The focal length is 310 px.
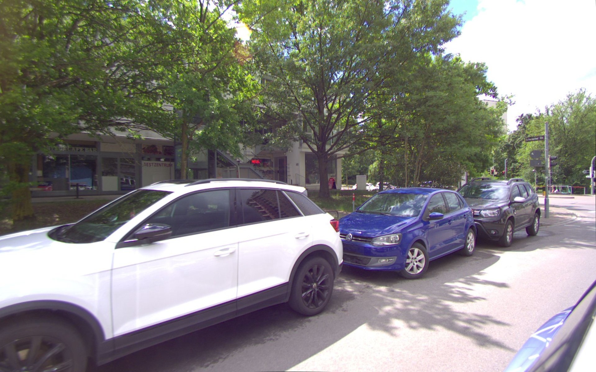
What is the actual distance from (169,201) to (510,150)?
76470 mm

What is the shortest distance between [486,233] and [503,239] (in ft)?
1.34

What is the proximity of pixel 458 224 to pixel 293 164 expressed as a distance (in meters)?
21.8

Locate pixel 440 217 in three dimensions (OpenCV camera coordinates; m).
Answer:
(2.58, 0.59, 5.43)

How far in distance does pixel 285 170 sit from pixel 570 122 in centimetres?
4745

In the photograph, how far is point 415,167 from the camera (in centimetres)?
1450

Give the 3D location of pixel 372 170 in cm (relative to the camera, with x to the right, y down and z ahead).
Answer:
(422, -64, 1667)

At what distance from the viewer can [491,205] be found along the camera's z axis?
7.55 metres

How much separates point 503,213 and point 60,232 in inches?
342

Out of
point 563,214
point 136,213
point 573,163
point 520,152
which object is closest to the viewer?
point 136,213

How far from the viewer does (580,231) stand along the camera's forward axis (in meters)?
9.84

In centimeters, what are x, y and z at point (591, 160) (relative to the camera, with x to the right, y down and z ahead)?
(4394, -315, 4555)

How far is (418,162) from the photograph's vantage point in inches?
522

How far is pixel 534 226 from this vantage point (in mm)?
9292

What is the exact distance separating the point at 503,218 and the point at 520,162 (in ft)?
223

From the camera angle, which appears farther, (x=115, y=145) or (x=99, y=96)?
(x=115, y=145)

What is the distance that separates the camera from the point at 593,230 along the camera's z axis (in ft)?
32.7

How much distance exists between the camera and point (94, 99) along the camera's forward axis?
8185 millimetres

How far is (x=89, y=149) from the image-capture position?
1866 centimetres

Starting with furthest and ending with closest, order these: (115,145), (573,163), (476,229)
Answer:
(573,163) > (115,145) > (476,229)

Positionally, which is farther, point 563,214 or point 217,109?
point 563,214

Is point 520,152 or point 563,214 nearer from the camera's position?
point 563,214

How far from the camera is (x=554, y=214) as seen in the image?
575 inches
